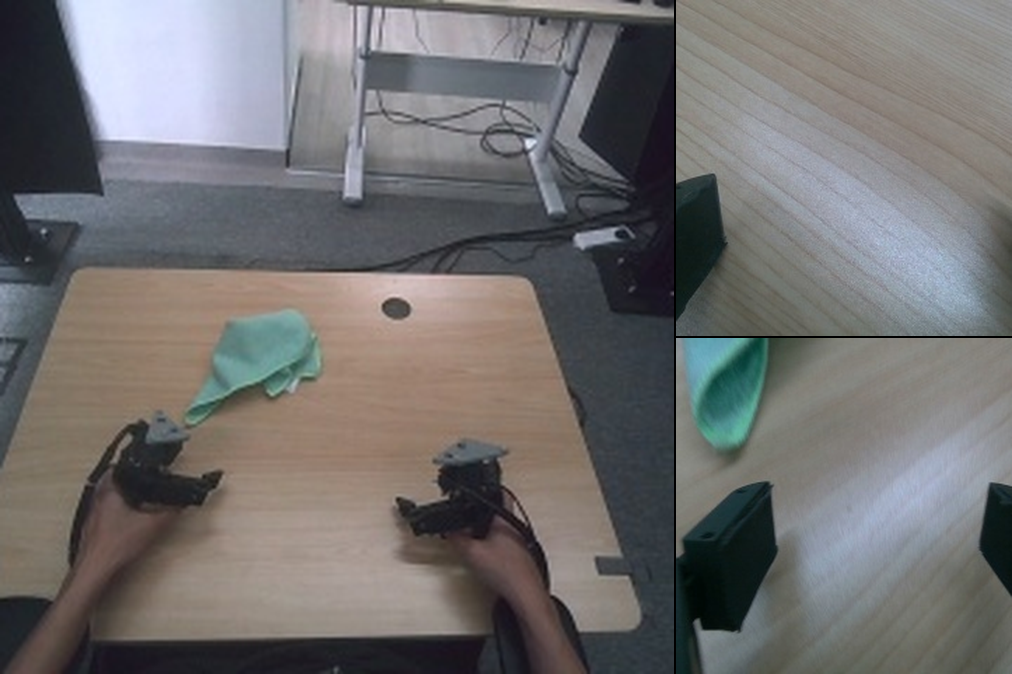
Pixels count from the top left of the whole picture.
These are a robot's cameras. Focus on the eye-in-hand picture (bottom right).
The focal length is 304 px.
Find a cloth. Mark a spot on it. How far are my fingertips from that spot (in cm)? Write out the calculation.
Where the fingertips would meet: at (886, 523), depth ≈ 11.2 cm
Cloth: at (730, 396), depth ≈ 13.7 cm
Ahead = object depth - fingertip depth = 13.7 - 11.2 = 2.5 cm
Right of the fingertips ≈ -6.9 cm
Down from the fingertips ≈ -5.6 cm
Distance = √(ahead² + right² + down²) = √(2.5² + (-6.9)² + (-5.6)²) = 9.2 cm
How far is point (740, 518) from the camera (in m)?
0.078
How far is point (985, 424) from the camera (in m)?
0.142
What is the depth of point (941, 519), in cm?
12.1
